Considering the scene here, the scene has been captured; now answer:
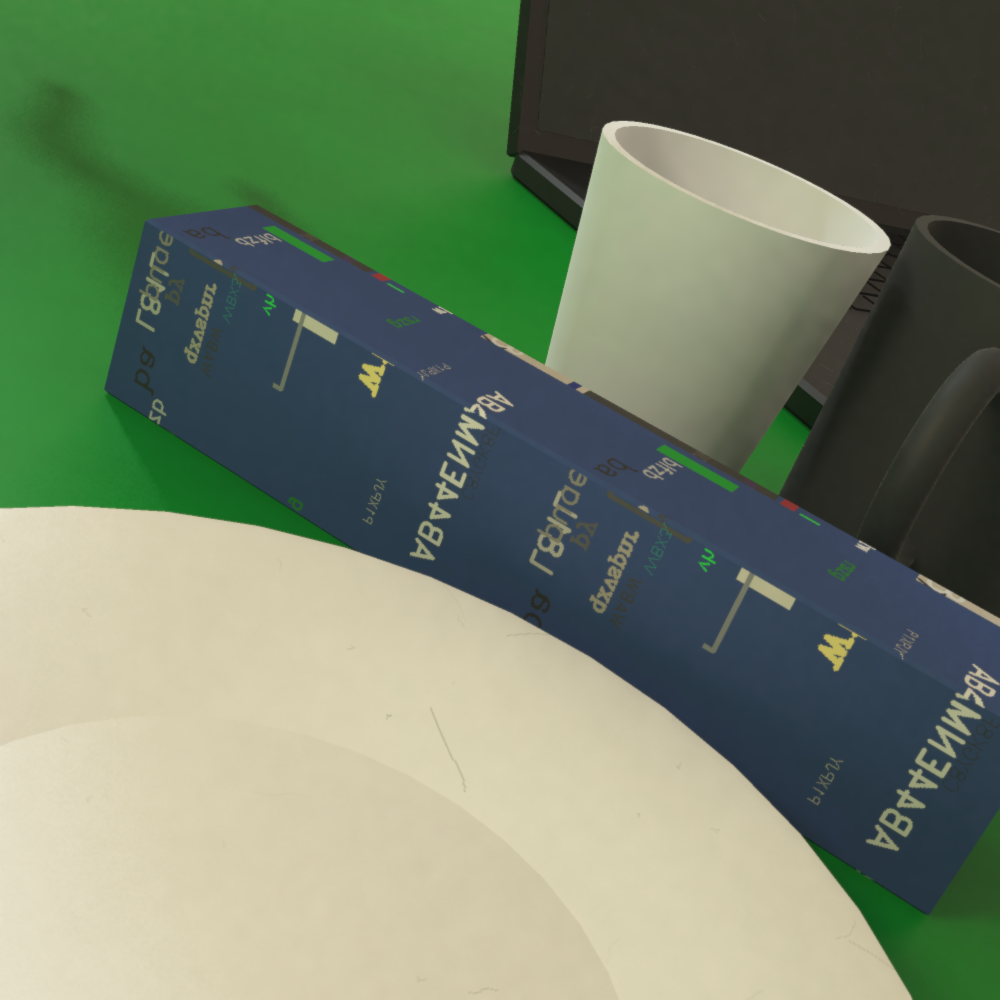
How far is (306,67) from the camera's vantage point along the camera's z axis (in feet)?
2.120

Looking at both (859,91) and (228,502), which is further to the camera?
(859,91)

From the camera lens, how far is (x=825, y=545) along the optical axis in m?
0.277

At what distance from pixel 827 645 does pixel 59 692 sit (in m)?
0.130

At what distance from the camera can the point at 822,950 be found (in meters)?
0.218

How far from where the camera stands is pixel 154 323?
0.309 m

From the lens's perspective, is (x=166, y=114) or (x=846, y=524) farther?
(x=166, y=114)

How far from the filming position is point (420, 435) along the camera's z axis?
0.284 metres

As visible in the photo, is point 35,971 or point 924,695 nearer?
point 35,971

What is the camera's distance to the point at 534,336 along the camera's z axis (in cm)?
44.8

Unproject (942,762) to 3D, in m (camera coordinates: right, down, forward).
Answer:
(0.077, 0.046, 0.249)

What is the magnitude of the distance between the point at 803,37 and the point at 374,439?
18.69 inches

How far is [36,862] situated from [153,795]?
0.88 inches

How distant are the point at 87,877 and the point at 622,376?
18.0 cm

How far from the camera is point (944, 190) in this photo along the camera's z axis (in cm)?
75.0

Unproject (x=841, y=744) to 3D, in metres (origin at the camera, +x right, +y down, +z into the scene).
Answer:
(0.061, 0.044, 0.257)

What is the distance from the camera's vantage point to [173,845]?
205 millimetres
